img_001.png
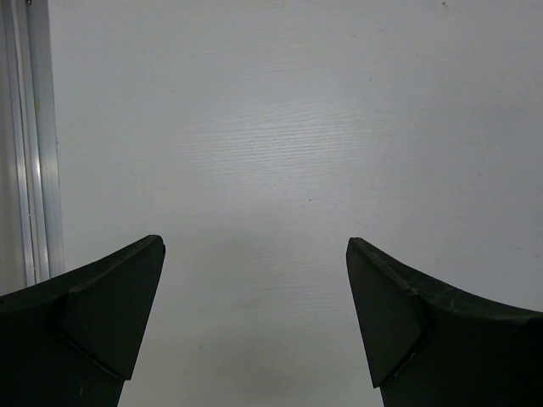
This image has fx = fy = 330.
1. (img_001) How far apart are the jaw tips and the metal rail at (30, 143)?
398 mm.
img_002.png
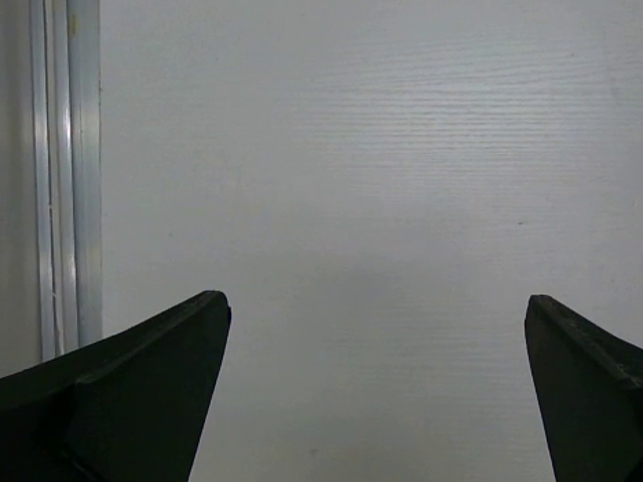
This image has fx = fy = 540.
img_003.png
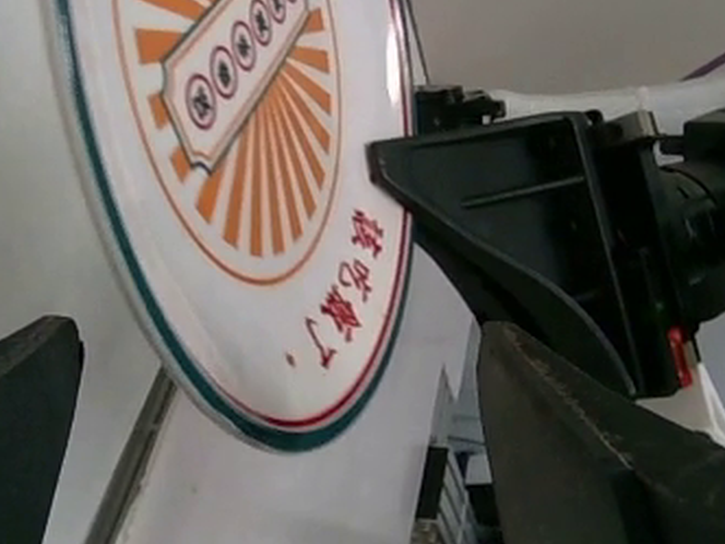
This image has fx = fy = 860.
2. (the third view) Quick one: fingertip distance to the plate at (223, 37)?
71 mm.
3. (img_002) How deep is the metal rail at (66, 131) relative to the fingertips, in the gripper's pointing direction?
233 mm.
